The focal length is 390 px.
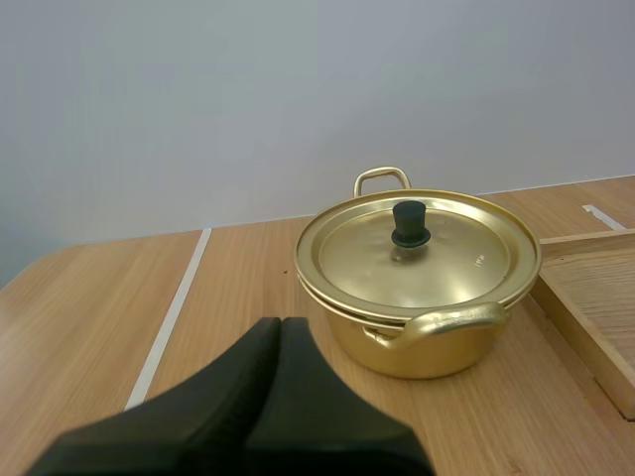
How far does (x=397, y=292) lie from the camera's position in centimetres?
23.9

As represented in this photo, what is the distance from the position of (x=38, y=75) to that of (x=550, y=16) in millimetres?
523

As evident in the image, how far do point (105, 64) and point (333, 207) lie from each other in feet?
0.92

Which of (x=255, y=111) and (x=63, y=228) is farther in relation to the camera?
(x=63, y=228)

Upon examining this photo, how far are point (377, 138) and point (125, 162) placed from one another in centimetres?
29.5

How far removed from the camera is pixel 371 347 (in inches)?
9.71

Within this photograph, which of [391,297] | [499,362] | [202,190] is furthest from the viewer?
[202,190]

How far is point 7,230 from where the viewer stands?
1.611 feet

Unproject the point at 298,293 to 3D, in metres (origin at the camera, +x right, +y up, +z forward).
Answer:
(-0.025, -0.053, 0.365)

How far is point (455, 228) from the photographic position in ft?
0.95

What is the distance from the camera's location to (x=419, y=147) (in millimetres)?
453

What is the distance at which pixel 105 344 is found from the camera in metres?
0.33

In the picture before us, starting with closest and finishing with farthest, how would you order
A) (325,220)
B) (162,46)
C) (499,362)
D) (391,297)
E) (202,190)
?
(391,297)
(499,362)
(325,220)
(162,46)
(202,190)

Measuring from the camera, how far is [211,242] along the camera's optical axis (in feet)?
1.53

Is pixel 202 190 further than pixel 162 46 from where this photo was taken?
Yes

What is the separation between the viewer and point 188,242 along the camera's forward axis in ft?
1.56

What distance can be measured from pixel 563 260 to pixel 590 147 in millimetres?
207

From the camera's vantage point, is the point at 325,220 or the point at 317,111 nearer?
the point at 325,220

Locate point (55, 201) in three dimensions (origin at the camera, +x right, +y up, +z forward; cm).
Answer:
(-33.3, 4.4, 47.2)

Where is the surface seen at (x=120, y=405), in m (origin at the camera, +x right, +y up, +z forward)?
(-0.147, -0.121, 0.276)

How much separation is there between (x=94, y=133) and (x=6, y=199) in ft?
0.51

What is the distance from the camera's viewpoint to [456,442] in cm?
22.5

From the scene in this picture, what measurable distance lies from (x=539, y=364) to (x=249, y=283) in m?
0.26
